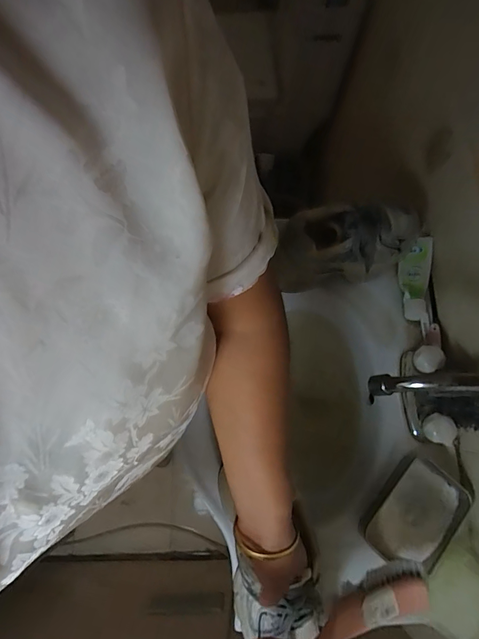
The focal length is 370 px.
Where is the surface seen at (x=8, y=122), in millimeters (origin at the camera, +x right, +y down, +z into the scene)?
(-72, -61, 116)

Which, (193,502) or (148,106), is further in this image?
(193,502)

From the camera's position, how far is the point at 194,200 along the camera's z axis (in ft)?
0.493

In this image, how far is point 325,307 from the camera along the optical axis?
2.047ft

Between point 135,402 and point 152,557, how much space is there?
115.3 cm

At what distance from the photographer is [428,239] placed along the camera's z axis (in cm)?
61.0

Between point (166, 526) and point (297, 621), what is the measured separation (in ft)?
2.798

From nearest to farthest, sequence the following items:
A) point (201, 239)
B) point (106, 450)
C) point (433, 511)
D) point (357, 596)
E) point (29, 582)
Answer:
point (201, 239)
point (106, 450)
point (357, 596)
point (433, 511)
point (29, 582)

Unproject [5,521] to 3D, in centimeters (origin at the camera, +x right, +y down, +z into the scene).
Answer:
(-11.8, 10.2, 18.7)

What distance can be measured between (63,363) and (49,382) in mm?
11

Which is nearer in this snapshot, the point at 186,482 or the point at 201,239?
the point at 201,239

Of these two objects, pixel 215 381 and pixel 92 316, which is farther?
pixel 215 381

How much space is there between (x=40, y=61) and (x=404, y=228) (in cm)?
54.0

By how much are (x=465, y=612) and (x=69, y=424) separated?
55.8 cm

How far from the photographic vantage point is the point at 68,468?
0.202 metres

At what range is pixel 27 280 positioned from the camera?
14.1 centimetres

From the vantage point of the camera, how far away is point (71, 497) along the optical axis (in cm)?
21.8

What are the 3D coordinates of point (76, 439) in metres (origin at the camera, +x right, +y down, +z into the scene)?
(-0.086, 0.063, 0.196)

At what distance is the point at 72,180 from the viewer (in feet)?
0.432

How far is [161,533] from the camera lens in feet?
3.780

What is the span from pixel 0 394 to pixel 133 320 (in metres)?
0.062

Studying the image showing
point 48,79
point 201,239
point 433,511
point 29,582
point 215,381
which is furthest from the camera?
point 29,582

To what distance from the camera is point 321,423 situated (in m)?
0.605
